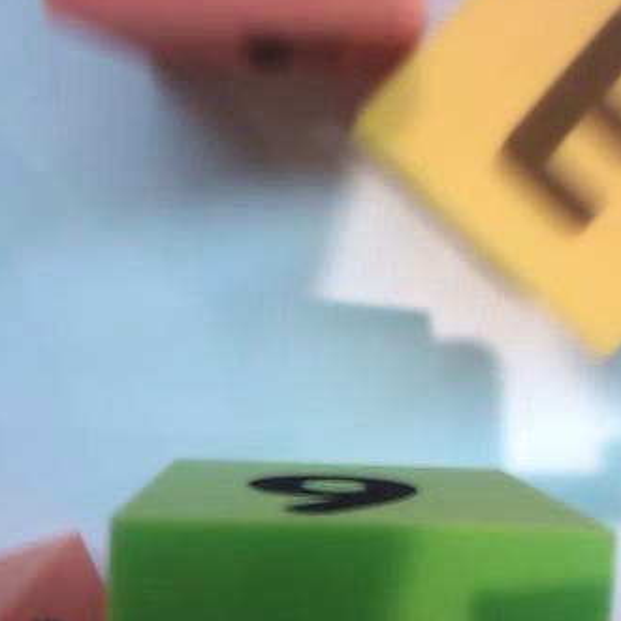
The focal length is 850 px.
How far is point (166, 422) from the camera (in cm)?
17.4
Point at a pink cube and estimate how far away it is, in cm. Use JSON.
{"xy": [202, 6], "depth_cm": 11.2}
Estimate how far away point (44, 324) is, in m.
0.168
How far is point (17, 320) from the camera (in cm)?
16.8
